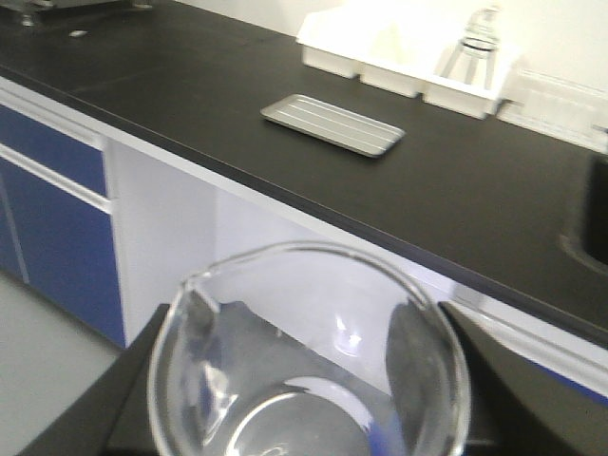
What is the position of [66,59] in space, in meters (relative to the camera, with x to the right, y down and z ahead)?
(-0.500, -0.323, 1.003)

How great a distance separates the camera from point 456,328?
0.352 ft

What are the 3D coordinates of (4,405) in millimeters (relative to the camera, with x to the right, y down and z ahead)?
(-731, 471, 1154)

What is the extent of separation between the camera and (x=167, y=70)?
1029 millimetres

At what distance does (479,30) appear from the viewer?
105.2cm

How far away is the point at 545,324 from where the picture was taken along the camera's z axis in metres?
0.57

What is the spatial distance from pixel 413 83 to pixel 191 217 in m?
0.63

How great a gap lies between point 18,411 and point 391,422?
1326 mm

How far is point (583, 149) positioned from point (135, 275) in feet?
3.31

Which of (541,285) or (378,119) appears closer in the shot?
(541,285)

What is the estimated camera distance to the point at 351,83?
44.25 inches

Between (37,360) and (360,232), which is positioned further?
(37,360)

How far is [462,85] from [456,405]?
3.387 ft

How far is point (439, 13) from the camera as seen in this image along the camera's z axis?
3.925 ft

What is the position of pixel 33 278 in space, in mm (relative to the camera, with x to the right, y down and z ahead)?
(-735, 181, 1292)

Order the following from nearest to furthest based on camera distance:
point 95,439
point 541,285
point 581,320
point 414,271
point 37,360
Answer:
point 95,439 < point 581,320 < point 541,285 < point 414,271 < point 37,360

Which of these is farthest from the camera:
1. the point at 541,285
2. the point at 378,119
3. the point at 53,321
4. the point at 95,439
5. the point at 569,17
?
the point at 53,321

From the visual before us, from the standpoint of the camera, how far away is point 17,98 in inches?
38.05

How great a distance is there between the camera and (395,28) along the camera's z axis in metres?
1.20

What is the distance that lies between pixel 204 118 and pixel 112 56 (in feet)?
1.21

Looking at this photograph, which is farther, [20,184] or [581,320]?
[20,184]

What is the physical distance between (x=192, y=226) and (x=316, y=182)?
60.2 centimetres

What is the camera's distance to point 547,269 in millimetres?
611
